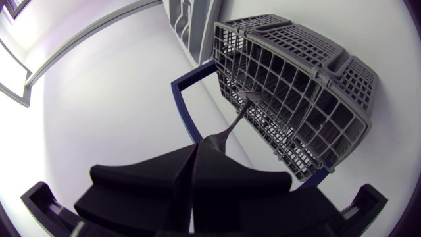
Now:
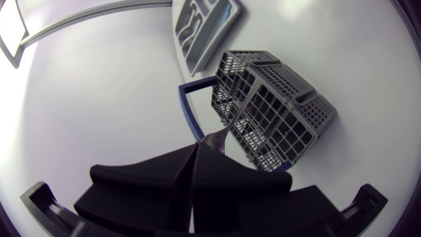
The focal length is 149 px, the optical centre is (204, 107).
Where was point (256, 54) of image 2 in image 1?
[259, 20]
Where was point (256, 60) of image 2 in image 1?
[261, 26]
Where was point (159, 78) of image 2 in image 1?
[170, 77]
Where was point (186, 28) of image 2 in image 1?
[180, 18]
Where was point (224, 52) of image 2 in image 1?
[216, 26]
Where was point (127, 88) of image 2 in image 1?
[140, 95]
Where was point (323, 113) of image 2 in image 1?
[366, 82]
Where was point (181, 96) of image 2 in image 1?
[174, 95]
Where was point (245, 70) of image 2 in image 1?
[246, 40]
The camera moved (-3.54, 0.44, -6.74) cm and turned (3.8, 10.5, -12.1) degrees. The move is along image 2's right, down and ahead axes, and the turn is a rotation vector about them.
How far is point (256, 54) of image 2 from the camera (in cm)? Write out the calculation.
In image 1: (259, 20)
Lens distortion: too large to triangulate
Depth by eye ≈ 27.3 cm
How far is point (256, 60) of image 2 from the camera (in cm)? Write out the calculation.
In image 1: (261, 26)
Lens distortion: too large to triangulate
Depth by eye ≈ 24.3 cm
